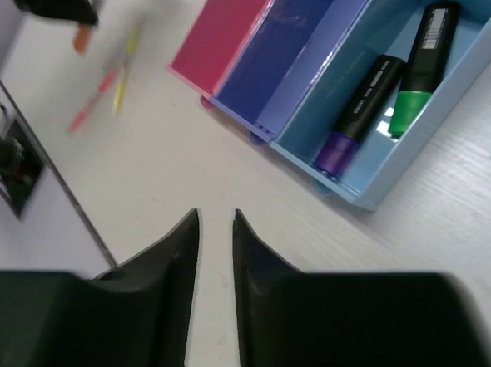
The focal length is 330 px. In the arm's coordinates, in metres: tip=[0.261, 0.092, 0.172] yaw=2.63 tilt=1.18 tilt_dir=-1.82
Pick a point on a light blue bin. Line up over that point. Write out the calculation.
Light blue bin: at (396, 171)
Going straight down, the gripper lands at: (322, 234)
Gap right in the picture ≈ 0.065 m
Gap up in the picture ≈ 0.041 m
Picture right, in the arm's axes = (cos(yaw), sin(yaw)) = (cos(2.63), sin(2.63)) = (-0.872, 0.490)
Picture up, in the arm's axes = (-sin(yaw), cos(yaw)) = (-0.490, -0.872)
Move = gap right × picture right + gap up × picture up = 0.065 × (-0.872, 0.490) + 0.041 × (-0.490, -0.872) = (-0.077, -0.004) m
New position = tip + move = (0.261, 0.092) + (-0.077, -0.004) = (0.184, 0.088) m
Distance to move = √((-0.077)² + (-0.004)²) = 0.077 m
Lined up to begin with (within 0.02 m)? 0.077 ≥ 0.02, so no
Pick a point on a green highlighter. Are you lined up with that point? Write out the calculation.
Green highlighter: at (417, 67)
Going straight down, the gripper lands at: (322, 234)
Gap right in the picture ≈ 0.087 m
Gap up in the picture ≈ 0.121 m
Picture right, in the arm's axes = (cos(yaw), sin(yaw)) = (cos(2.63), sin(2.63)) = (-0.872, 0.490)
Picture up, in the arm's axes = (-sin(yaw), cos(yaw)) = (-0.490, -0.872)
Move = gap right × picture right + gap up × picture up = 0.087 × (-0.872, 0.490) + 0.121 × (-0.490, -0.872) = (-0.135, -0.063) m
New position = tip + move = (0.261, 0.092) + (-0.135, -0.063) = (0.126, 0.029) m
Distance to move = √((-0.135)² + (-0.063)²) = 0.149 m
Lined up (within 0.02 m)? 0.149 ≥ 0.02, so no
